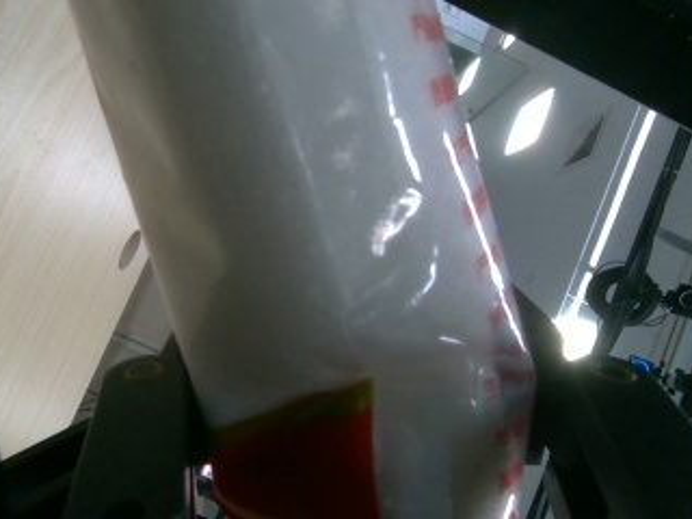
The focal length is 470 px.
Query: Checking: how far is the spot at pixel 334,364 from my camera right now, in cm? Roughly is fine.
Result: About 7 centimetres from the camera.
Query: Between the spot at pixel 230,435 and the spot at pixel 677,303, what's closest to the camera?
Result: The spot at pixel 230,435.
Query: please estimate depth for the spot at pixel 109,422
Measure in cm. Roughly is fine.
Result: Its depth is about 6 centimetres.
Query: How far off is the spot at pixel 280,483 from whoever took this picture, in cm? Roughly is fine.
Result: Looks like 7 centimetres.
Query: Let me know whether the spot at pixel 230,299 is farther from the camera than 10 centimetres.
Result: no
Query: Is the separation between the spot at pixel 357,321 and the camera under 9.9 centimetres?
Result: yes
